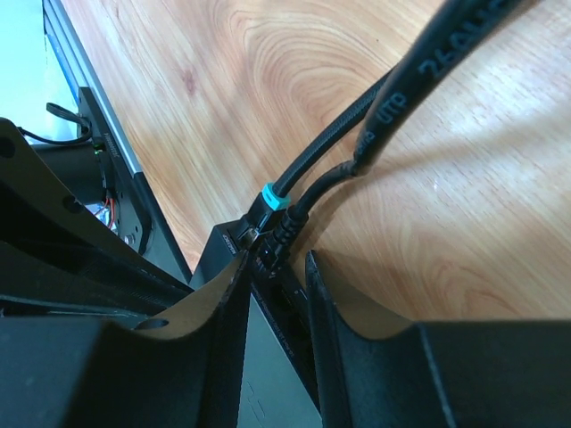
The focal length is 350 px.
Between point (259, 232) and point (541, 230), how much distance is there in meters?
0.097

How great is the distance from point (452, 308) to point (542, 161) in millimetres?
49

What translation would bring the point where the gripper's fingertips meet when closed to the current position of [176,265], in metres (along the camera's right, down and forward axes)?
(-0.081, 0.021, 0.120)

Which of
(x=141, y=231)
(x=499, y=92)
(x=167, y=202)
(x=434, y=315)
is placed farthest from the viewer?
(x=141, y=231)

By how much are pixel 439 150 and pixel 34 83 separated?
0.657m

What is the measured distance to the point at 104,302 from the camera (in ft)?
0.471

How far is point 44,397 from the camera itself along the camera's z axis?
30mm

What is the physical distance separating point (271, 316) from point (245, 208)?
6.2 centimetres

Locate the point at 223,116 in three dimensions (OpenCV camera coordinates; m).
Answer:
(-0.031, -0.051, 0.183)

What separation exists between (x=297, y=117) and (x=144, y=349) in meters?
0.116

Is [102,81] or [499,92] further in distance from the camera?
[102,81]

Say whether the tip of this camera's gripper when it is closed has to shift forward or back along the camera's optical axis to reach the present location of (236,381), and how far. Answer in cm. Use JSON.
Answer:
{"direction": "back", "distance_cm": 5.3}

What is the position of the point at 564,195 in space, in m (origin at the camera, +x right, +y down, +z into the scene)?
(0.065, -0.004, 0.079)

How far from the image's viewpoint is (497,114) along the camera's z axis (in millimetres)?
86

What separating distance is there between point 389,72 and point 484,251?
0.187 ft

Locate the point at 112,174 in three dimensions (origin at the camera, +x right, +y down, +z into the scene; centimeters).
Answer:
(-16.0, -3.6, 32.6)

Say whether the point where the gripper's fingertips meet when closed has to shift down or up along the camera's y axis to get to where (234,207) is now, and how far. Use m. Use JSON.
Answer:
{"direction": "up", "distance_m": 0.023}

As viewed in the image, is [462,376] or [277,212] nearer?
[462,376]

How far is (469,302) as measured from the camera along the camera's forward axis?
10.1 centimetres

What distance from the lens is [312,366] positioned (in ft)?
0.449

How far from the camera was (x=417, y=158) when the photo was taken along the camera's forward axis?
105 mm

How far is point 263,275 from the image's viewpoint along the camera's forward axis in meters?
0.153

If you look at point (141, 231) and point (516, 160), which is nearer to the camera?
point (516, 160)

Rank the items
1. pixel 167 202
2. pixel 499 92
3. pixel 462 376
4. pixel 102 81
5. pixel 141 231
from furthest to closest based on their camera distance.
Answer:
pixel 102 81 → pixel 141 231 → pixel 167 202 → pixel 499 92 → pixel 462 376

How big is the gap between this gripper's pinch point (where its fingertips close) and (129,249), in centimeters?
7.0

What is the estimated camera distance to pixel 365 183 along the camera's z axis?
12.1 cm

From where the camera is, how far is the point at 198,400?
0.062 metres
